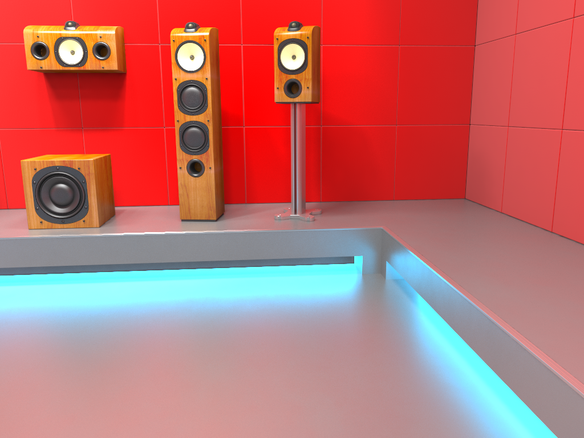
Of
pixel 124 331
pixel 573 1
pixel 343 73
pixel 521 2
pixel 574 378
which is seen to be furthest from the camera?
pixel 343 73

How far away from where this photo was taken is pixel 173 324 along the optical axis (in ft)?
6.73

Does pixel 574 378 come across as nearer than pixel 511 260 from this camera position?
Yes

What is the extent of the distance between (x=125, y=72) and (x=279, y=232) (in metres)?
1.42

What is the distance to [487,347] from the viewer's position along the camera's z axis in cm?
150

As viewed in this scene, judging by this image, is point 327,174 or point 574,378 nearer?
point 574,378

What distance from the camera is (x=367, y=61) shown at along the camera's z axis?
3.22 meters

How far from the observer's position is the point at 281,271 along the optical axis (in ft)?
8.97

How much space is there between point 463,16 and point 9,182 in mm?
3046

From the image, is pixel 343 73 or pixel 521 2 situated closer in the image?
pixel 521 2

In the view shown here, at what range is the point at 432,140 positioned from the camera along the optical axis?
11.0 feet

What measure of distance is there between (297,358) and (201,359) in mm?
336

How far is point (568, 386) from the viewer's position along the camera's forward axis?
1.12 meters

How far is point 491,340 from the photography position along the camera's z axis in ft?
4.83

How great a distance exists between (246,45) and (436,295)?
201cm

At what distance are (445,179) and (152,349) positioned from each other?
2.34 meters

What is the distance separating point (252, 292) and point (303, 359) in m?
0.71

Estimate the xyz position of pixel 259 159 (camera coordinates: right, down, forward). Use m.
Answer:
(-0.21, -0.38, 3.28)

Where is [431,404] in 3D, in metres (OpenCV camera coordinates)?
(0.41, 0.54, 1.48)

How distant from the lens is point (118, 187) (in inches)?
127

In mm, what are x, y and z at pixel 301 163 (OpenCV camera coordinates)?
(56, -310, 2822)

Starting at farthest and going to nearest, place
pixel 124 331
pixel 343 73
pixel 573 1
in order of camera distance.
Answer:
pixel 343 73 > pixel 573 1 > pixel 124 331

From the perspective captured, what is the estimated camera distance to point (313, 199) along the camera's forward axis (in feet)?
11.1
